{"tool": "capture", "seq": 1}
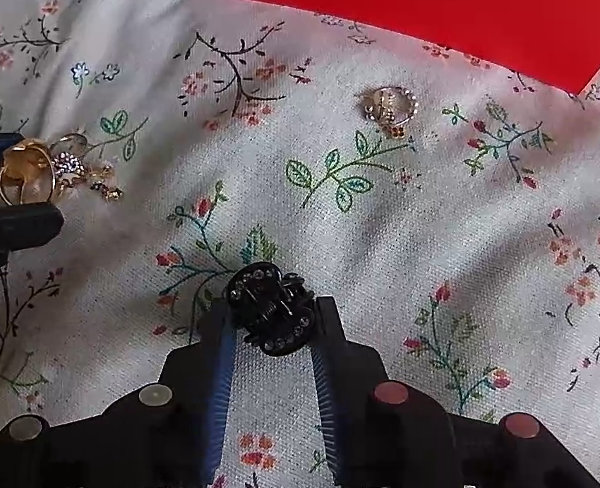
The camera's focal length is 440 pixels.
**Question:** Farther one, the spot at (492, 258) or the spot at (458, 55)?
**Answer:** spot at (458, 55)

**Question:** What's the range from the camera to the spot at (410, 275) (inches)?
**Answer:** 5.2

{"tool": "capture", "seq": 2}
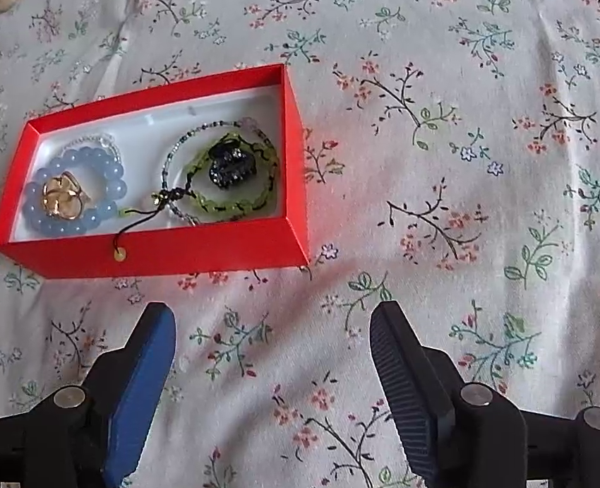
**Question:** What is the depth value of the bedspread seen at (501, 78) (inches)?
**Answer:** 9.4

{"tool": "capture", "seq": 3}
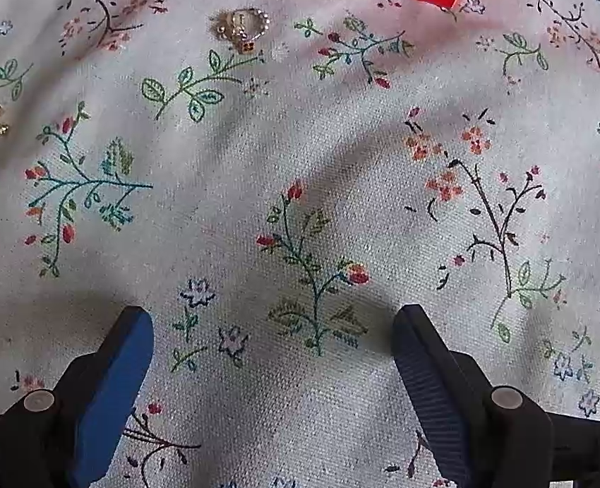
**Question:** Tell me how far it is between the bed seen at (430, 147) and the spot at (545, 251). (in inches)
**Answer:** 2.1

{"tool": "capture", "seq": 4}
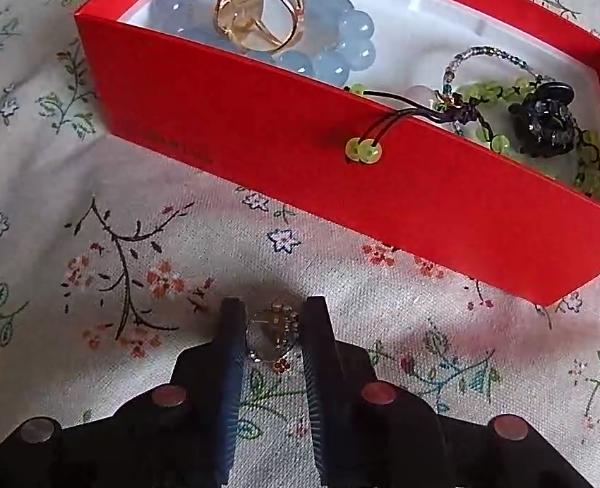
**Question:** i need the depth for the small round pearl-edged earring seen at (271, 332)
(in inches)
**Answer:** 4.9

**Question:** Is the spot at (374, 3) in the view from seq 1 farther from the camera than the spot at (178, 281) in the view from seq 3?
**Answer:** yes

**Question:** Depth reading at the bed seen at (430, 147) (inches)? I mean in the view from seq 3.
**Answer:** 5.4

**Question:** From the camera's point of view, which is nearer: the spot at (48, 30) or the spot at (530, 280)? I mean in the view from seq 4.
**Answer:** spot at (530, 280)

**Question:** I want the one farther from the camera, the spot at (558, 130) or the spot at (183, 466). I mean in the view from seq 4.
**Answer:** spot at (558, 130)

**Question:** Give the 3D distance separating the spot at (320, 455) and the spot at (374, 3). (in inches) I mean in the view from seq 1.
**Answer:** 6.3

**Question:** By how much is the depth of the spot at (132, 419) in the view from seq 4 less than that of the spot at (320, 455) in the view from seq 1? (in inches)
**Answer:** 1.7

